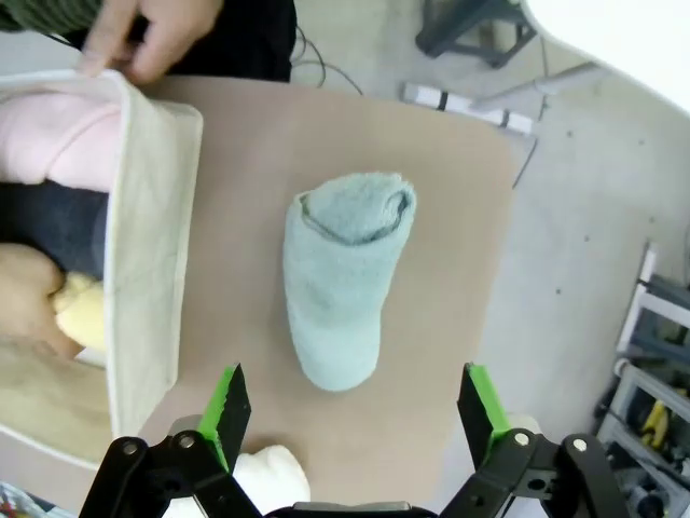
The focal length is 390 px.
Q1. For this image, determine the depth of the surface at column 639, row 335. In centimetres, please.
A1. 140.9 centimetres

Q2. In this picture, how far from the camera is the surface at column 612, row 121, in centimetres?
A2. 124.1 centimetres

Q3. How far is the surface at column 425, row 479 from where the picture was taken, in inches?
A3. 17.0 inches

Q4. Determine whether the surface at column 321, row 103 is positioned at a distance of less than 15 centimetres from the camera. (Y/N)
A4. N

